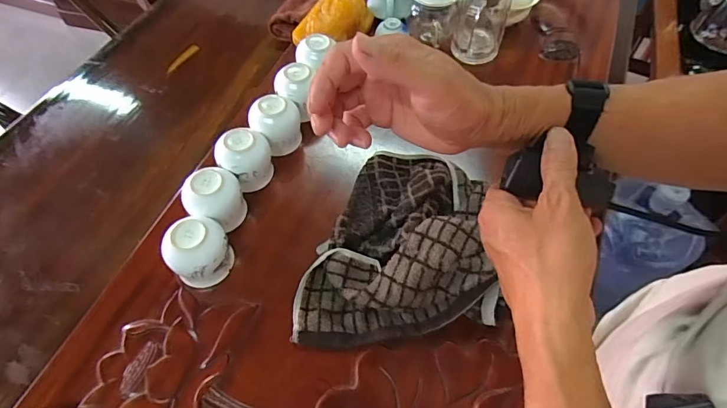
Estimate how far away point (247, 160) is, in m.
0.528
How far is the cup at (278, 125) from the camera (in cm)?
59.0
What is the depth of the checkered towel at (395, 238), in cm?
49.9
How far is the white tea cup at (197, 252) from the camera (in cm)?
48.7
